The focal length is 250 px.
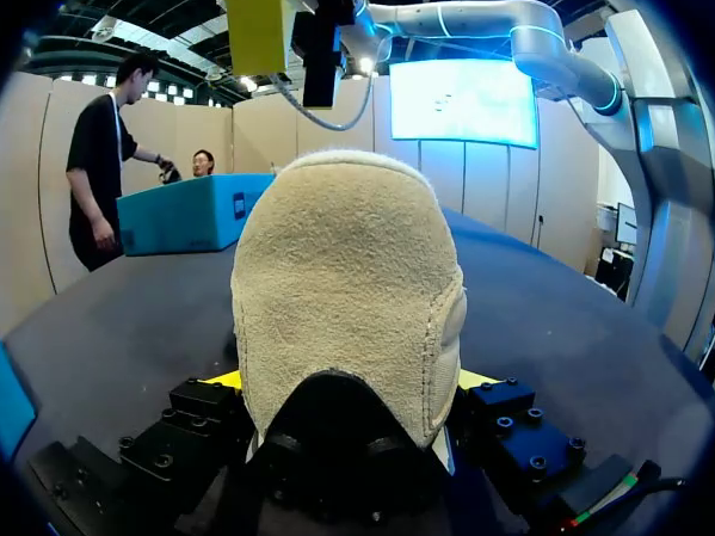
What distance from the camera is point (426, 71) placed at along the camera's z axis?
1.350 m

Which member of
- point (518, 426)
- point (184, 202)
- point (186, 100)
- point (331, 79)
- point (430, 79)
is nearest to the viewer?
point (518, 426)

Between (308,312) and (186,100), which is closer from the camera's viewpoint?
(308,312)

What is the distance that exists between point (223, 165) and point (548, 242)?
3.585 meters

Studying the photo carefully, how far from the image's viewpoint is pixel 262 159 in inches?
95.32

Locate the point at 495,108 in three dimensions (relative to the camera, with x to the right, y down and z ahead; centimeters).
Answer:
(91.6, -105.8, 123.3)

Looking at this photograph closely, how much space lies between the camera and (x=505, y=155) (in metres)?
1.769

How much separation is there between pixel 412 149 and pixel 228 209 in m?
1.946

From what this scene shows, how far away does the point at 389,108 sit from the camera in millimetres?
1908

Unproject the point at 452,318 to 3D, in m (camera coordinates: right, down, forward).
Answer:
(0.026, 0.014, 0.065)

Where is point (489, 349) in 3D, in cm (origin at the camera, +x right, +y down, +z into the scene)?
(10.2, 6.2, 16.8)

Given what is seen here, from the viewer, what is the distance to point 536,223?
1.964 m

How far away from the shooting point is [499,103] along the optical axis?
1.202m

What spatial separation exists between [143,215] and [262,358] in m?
0.544

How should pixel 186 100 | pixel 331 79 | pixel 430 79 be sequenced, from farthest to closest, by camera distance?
pixel 186 100
pixel 430 79
pixel 331 79

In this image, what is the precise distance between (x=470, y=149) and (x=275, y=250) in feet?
7.604

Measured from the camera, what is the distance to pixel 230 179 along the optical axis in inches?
17.16

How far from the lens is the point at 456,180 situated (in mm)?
2018

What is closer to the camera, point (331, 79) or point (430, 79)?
point (331, 79)

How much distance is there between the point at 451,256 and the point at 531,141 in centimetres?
177.2

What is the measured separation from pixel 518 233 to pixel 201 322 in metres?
2.556

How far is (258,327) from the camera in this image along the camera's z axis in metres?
0.061

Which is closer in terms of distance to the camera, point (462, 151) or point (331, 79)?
point (331, 79)
